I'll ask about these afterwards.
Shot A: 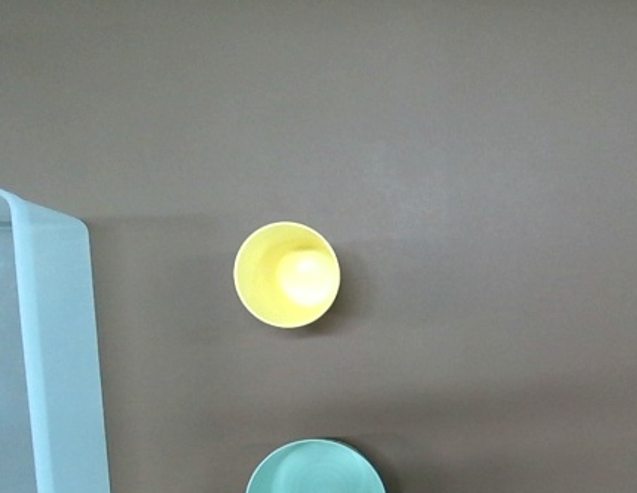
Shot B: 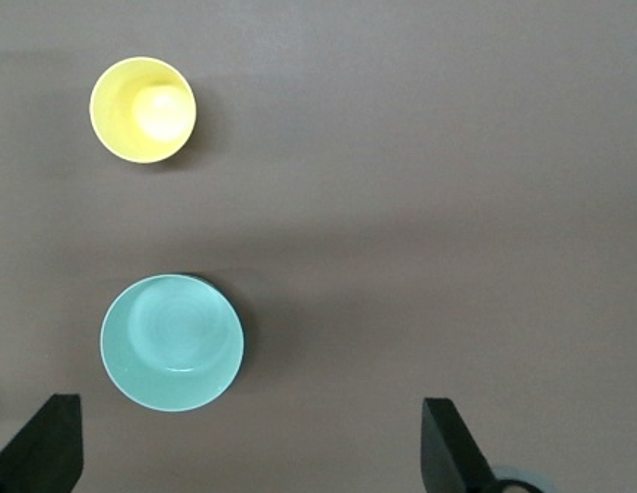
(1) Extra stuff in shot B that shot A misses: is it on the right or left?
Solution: right
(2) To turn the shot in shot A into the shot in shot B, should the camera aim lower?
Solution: yes
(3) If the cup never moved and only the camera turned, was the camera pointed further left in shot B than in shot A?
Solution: no
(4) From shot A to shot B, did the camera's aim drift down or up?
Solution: down
